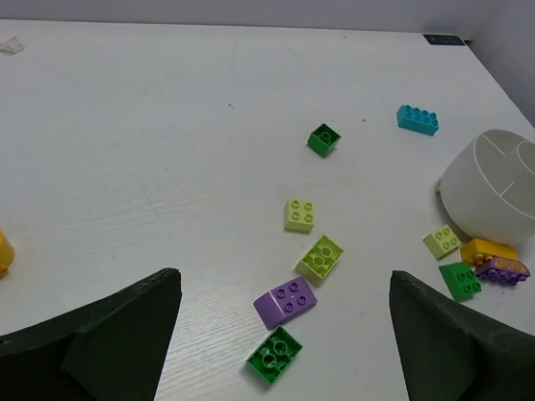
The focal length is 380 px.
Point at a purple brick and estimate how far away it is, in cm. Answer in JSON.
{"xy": [287, 300], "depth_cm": 38.5}
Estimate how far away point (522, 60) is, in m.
0.782
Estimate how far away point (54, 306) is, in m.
0.334
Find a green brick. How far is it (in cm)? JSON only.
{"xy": [275, 353], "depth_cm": 35.3}
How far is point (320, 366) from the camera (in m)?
0.382
